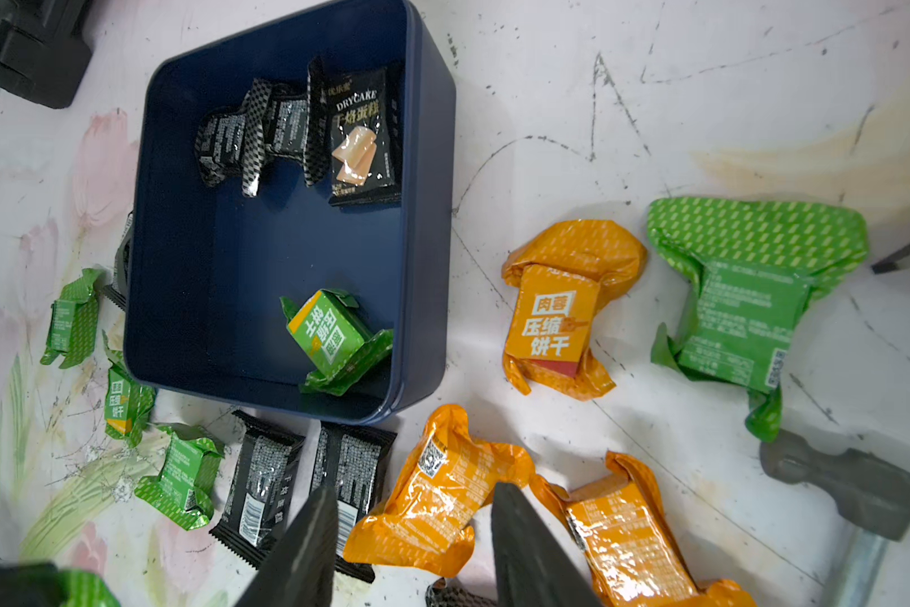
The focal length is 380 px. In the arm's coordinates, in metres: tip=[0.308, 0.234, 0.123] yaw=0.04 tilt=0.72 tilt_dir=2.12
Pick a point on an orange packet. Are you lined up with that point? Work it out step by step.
Orange packet: pixel (413, 531)
Going straight down, the gripper lands at: (496, 429)
Offset right in the image ~ -0.035 m
Offset up in the image ~ -0.042 m
Image right, in the arm's axes = (cos(yaw), sin(yaw)) = (cos(0.04), sin(0.04)) = (0.999, 0.040)
Image up, in the arm's axes = (-sin(yaw), cos(yaw)) = (-0.040, 0.999)
Move = offset right * image right + offset up * image up = -0.035 * (0.999, 0.040) + (-0.042) * (-0.040, 0.999) = (-0.033, -0.043) m
New position = tip + move = (0.308, 0.234) + (-0.033, -0.043) = (0.275, 0.191) m
Distance to move = sqrt((-0.033)**2 + (-0.043)**2) = 0.054 m
Lined up (within 0.02 m)? 0.054 >= 0.02, so no
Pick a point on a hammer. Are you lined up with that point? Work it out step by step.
Hammer: pixel (850, 482)
Going straight down, the gripper lands at: (496, 429)
Offset right in the image ~ 0.125 m
Offset up in the image ~ -0.005 m
Image right, in the arm's axes = (cos(yaw), sin(yaw)) = (cos(0.04), sin(0.04)) = (0.999, 0.040)
Image up, in the arm's axes = (-sin(yaw), cos(yaw)) = (-0.040, 0.999)
Move = offset right * image right + offset up * image up = 0.125 * (0.999, 0.040) + (-0.005) * (-0.040, 0.999) = (0.125, 0.000) m
New position = tip + move = (0.308, 0.234) + (0.125, 0.000) = (0.433, 0.234) m
Distance to move = sqrt(0.125**2 + 0.000**2) = 0.125 m
Lined up (within 0.02 m)? 0.125 >= 0.02, so no
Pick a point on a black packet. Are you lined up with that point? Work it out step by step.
Black packet: pixel (248, 529)
Going straight down, the gripper lands at: (496, 429)
Offset right in the image ~ -0.148 m
Offset up in the image ~ -0.063 m
Image right, in the arm's axes = (cos(yaw), sin(yaw)) = (cos(0.04), sin(0.04)) = (0.999, 0.040)
Image up, in the arm's axes = (-sin(yaw), cos(yaw)) = (-0.040, 0.999)
Move = offset right * image right + offset up * image up = -0.148 * (0.999, 0.040) + (-0.063) * (-0.040, 0.999) = (-0.145, -0.069) m
New position = tip + move = (0.308, 0.234) + (-0.145, -0.069) = (0.163, 0.165) m
Distance to move = sqrt((-0.145)**2 + (-0.069)**2) = 0.161 m
Lined up (within 0.02 m)? 0.161 >= 0.02, so no
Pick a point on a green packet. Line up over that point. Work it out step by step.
Green packet: pixel (176, 491)
Going straight down, the gripper lands at: (496, 429)
Offset right in the image ~ -0.215 m
Offset up in the image ~ -0.052 m
Image right, in the arm's axes = (cos(yaw), sin(yaw)) = (cos(0.04), sin(0.04)) = (0.999, 0.040)
Image up, in the arm's axes = (-sin(yaw), cos(yaw)) = (-0.040, 0.999)
Move = offset right * image right + offset up * image up = -0.215 * (0.999, 0.040) + (-0.052) * (-0.040, 0.999) = (-0.213, -0.061) m
New position = tip + move = (0.308, 0.234) + (-0.213, -0.061) = (0.095, 0.173) m
Distance to move = sqrt((-0.213)**2 + (-0.061)**2) = 0.222 m
Lined up already (within 0.02 m)? 0.222 >= 0.02, so no
